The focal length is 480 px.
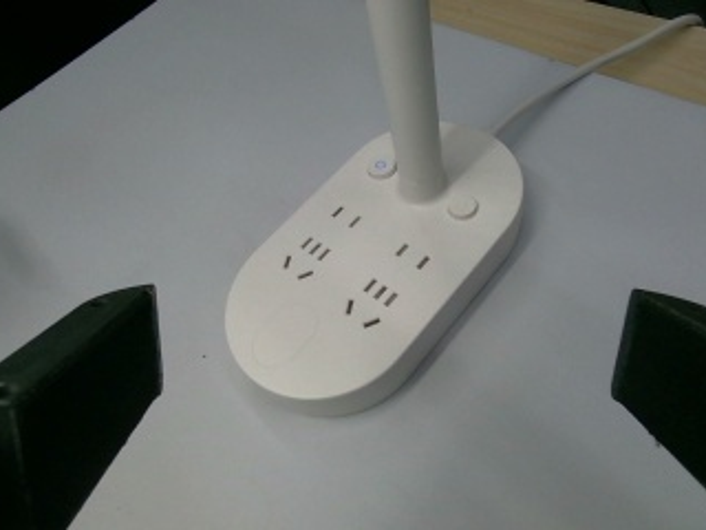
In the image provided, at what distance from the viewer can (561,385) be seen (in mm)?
216

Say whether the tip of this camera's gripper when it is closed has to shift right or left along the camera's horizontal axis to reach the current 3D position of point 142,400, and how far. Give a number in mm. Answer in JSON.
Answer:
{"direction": "left", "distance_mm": 42}

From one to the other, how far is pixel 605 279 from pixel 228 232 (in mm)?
217

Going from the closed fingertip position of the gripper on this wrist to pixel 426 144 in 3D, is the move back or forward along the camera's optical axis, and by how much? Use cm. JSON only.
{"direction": "forward", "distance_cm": 10.4}

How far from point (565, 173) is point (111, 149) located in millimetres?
340

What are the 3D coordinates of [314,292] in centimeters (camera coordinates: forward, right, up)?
(23.3, -1.9, -1.3)

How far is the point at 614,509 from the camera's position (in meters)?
0.187

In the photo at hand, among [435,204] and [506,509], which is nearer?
[506,509]

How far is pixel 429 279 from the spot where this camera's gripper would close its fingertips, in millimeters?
115

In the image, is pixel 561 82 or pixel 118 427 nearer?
pixel 118 427

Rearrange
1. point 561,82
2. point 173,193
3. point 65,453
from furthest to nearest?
point 173,193 > point 561,82 > point 65,453

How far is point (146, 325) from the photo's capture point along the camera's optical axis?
85mm

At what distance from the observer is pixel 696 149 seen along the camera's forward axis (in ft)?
0.874

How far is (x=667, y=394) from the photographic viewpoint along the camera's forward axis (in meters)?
0.082

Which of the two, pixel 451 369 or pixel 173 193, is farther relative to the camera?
pixel 173 193

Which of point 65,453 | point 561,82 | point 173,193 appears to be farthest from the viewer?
point 173,193

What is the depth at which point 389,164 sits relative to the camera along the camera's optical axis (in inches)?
10.37

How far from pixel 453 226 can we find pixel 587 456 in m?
0.114

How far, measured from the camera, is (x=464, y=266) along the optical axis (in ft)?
0.736

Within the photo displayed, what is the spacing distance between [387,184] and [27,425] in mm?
220

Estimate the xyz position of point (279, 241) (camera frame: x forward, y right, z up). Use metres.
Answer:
(0.254, -0.039, 0.012)

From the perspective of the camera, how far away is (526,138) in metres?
0.296

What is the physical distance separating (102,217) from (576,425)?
32.6 centimetres

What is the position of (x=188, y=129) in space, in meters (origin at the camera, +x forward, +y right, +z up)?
(0.375, -0.130, 0.107)

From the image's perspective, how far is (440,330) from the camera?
22.8 cm

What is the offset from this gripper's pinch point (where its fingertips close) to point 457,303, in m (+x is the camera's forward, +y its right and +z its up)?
(0.117, 0.045, -0.012)

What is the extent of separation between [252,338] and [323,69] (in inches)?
9.56
